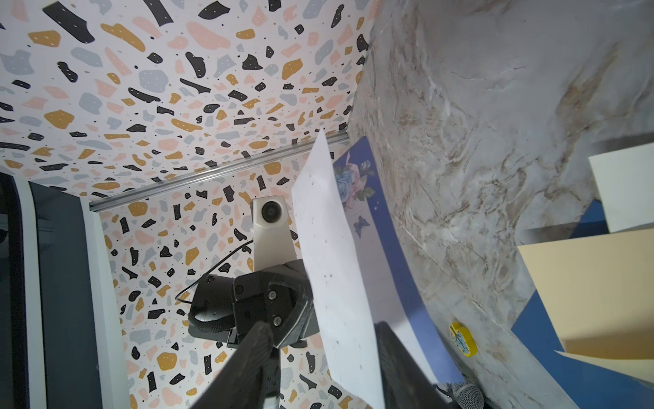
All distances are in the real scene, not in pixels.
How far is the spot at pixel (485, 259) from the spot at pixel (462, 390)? 0.277 m.
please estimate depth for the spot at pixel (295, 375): 0.777 m.
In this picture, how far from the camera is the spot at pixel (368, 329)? 0.098 m.
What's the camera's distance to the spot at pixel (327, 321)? 0.138 m.
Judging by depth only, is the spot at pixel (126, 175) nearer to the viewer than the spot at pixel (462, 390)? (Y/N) N.
